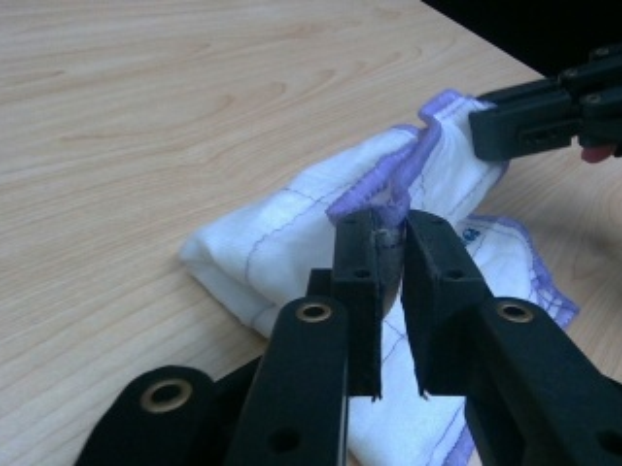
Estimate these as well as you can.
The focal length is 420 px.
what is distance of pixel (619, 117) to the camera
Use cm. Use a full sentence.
Looking through the camera, pixel (619, 117) is about 15.5 centimeters away.
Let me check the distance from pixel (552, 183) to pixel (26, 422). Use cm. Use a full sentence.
The straight-line distance between pixel (552, 183) and pixel (26, 422) is 31.2 centimeters.
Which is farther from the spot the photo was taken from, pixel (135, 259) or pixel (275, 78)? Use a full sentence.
Depth comparison of pixel (135, 259) and pixel (275, 78): the farther is pixel (275, 78).
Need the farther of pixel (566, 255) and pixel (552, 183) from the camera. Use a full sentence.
Out of pixel (566, 255) and pixel (552, 183), the one further from the camera is pixel (552, 183).
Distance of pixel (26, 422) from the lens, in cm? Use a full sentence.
The estimated depth of pixel (26, 422) from the camera is 13.9 centimeters.
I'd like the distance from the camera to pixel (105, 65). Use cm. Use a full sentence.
Pixel (105, 65) appears at a camera distance of 27.1 centimeters.
